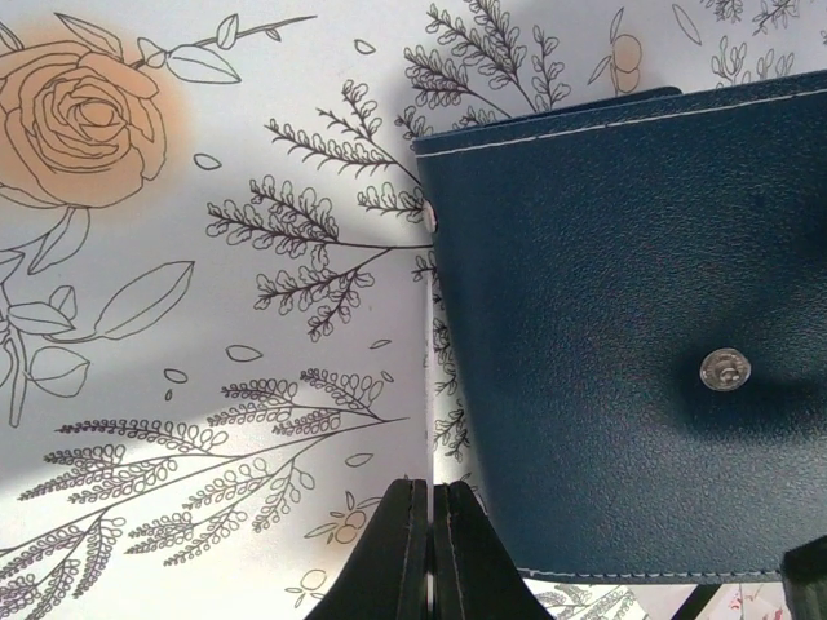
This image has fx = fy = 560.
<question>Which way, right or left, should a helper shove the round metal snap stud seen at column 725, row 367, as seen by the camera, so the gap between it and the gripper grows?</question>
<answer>right</answer>
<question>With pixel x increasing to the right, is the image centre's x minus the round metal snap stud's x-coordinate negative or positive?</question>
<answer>negative</answer>
